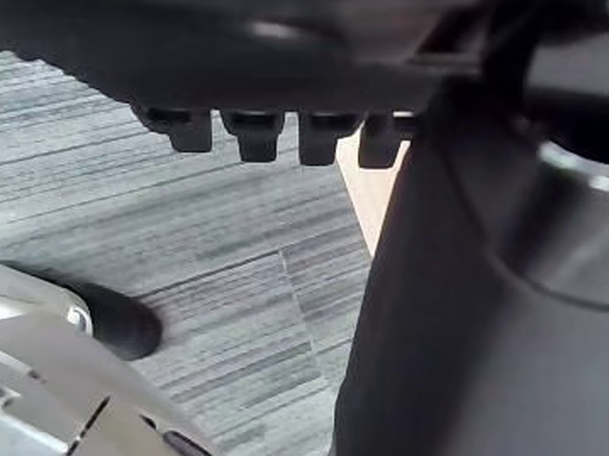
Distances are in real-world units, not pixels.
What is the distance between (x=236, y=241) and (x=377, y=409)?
56.3 centimetres

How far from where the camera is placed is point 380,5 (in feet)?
0.153

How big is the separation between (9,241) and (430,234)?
58.7 cm

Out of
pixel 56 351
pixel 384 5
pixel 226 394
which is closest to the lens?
pixel 384 5

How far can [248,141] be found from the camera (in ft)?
0.411

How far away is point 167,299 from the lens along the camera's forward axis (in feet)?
1.914

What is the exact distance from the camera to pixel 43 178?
0.558 meters

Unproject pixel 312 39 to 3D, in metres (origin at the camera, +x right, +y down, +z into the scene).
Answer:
(0.001, -0.019, 0.052)

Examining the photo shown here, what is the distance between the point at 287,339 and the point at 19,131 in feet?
1.272

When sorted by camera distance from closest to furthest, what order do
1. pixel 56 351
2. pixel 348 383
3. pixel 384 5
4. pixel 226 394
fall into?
pixel 384 5
pixel 348 383
pixel 56 351
pixel 226 394

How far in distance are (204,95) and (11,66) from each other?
0.607m

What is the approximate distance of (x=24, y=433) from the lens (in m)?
0.112

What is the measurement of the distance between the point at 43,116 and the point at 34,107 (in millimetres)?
13

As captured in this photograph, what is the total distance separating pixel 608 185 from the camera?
0.042 metres

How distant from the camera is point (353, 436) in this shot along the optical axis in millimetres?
68

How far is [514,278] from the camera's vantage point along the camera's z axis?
0.153 ft

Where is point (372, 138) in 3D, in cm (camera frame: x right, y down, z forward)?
(1.5, -2.0, 11.0)

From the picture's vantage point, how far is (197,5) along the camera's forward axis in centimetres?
4.7

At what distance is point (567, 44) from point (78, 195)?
590 millimetres

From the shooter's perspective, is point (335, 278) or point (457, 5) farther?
point (335, 278)

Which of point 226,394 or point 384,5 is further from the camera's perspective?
point 226,394

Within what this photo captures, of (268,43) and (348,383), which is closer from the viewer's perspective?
(268,43)

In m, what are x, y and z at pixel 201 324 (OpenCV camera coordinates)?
(-0.122, 0.113, 0.591)
